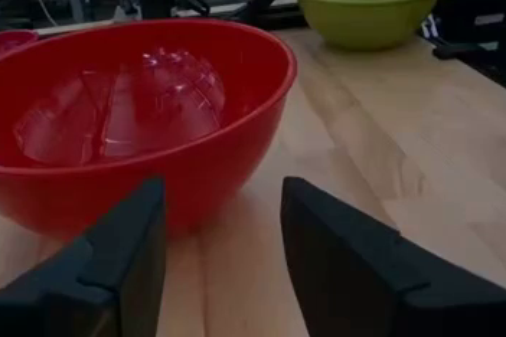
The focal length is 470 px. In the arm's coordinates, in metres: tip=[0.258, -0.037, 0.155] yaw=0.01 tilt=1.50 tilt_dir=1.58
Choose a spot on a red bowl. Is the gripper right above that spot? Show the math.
Red bowl: at (111, 115)
Where the gripper would land: below the image
Error right in the image ≈ -0.087 m
Error up in the image ≈ 0.272 m
Image right, in the arm's axes = (cos(yaw), sin(yaw)) = (cos(0.01), sin(0.01)) = (1.000, 0.010)
Image up, in the arm's axes = (-sin(yaw), cos(yaw)) = (-0.010, 1.000)
Move = error right × image right + error up × image up = -0.087 × (1.000, 0.010) + 0.272 × (-0.010, 1.000) = (-0.090, 0.271) m
New position = tip + move = (0.258, -0.037) + (-0.090, 0.271) = (0.168, 0.234) m
Distance to move = √((-0.090)² + 0.271²) = 0.286 m
Lined up (within 0.02 m)? 0.286 ≥ 0.02, so no
